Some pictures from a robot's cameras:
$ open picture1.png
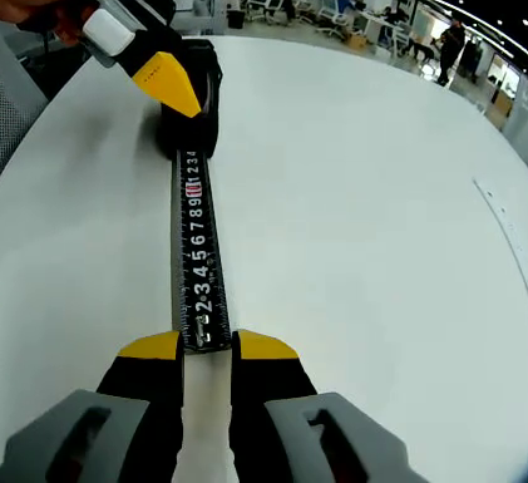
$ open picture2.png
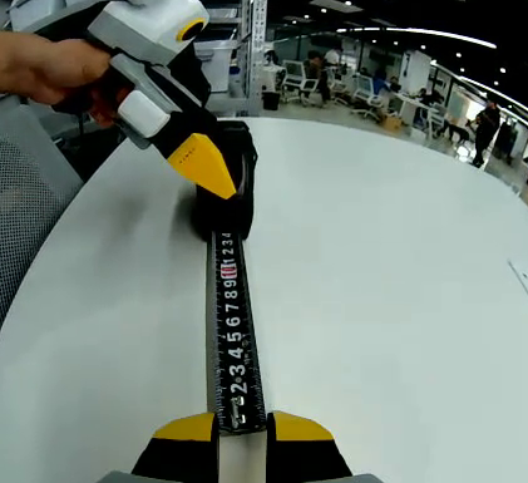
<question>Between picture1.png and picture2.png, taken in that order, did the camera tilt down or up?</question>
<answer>Up</answer>
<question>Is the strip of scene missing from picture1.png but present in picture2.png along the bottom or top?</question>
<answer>Top</answer>
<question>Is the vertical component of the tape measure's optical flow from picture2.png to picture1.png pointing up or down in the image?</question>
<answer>Up</answer>
